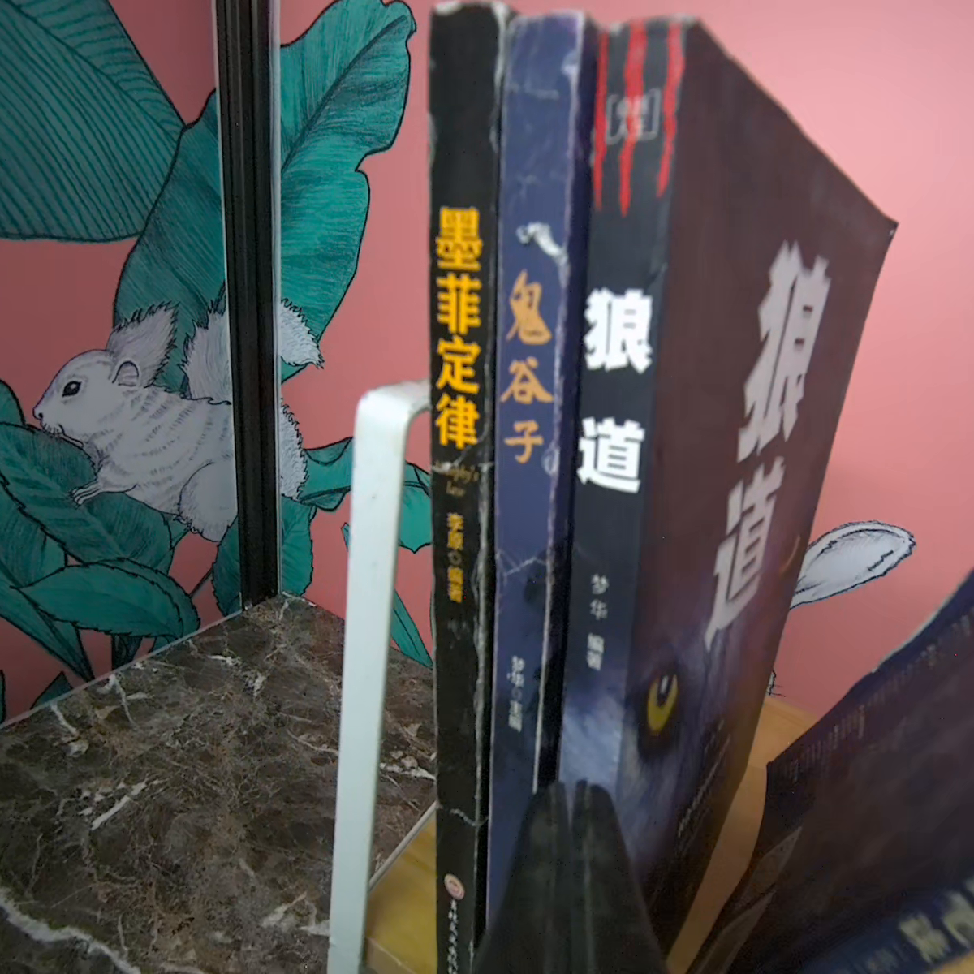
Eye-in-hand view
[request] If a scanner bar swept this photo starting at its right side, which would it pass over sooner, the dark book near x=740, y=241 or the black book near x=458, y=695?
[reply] the dark book
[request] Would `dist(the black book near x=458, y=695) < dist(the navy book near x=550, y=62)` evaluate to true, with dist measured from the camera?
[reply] no
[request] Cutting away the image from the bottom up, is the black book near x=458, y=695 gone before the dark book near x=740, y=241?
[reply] yes
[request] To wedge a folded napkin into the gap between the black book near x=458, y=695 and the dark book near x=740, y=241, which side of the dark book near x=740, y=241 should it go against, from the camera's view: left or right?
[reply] left
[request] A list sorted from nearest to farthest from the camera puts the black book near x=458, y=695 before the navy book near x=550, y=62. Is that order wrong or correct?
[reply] wrong
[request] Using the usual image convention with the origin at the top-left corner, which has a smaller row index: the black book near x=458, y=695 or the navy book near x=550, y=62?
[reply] the navy book
